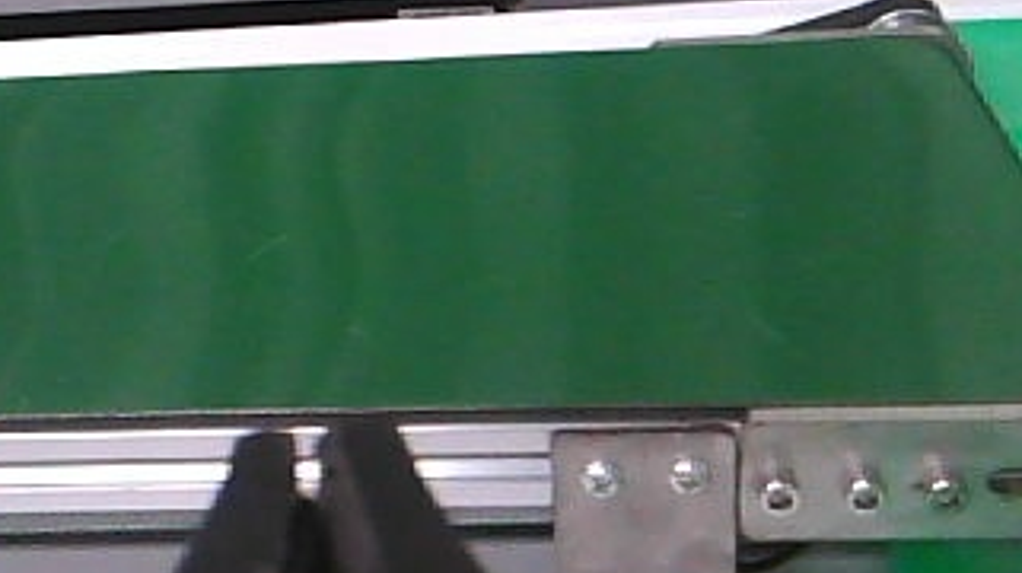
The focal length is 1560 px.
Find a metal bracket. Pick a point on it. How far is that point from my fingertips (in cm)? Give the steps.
Where the fingertips would meet: at (341, 546), depth ≈ 11.7 cm
Metal bracket: at (641, 495), depth ≈ 29.3 cm
Ahead = object depth - fingertip depth = 29.3 - 11.7 = 17.6 cm
Right of the fingertips ≈ 6.0 cm
Down from the fingertips ≈ 3.9 cm
Distance = √(ahead² + right² + down²) = √(17.6² + 6.0² + 3.9²) = 19.0 cm
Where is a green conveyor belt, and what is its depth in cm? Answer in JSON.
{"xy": [752, 218], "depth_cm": 34.3}
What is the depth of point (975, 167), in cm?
35.2
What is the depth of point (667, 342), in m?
0.306
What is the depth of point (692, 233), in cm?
34.0
